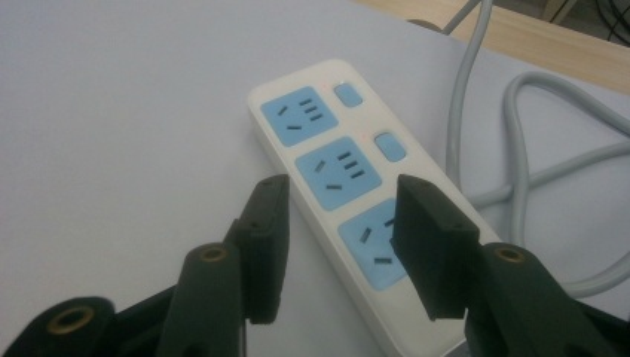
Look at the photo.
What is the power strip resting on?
The power strip is resting on a pale grey surface.

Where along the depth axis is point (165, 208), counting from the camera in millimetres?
185

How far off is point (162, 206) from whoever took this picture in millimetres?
185

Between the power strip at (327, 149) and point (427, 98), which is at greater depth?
point (427, 98)

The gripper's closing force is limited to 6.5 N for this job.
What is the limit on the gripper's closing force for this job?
The closing force is limited to 6.5 N.

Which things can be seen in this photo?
A white and blue power strip, grey cables, a pale tabletop and black gripper fingers are in view.

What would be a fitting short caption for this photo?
Gripper reaching for a power strip

